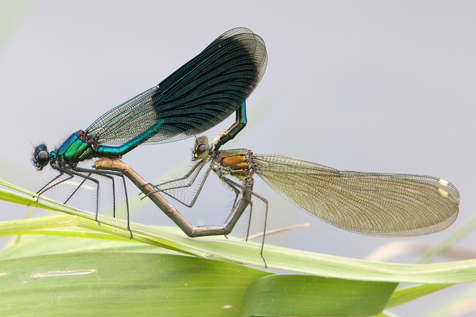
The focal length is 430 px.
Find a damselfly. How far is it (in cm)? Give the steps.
Position in the image: (168, 109)
Edge pixels: (38, 191), (267, 56)
Apparent size = √((267 - 38)² + (191 - 56)²) = 266 px
Actual size ≈ 4.2 cm
Depth = focal length · actual size / apparent size = 430 · 4.2 / 266 = 6.8 cm
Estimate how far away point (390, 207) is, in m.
0.074
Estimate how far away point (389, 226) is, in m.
0.074
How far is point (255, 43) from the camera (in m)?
0.067
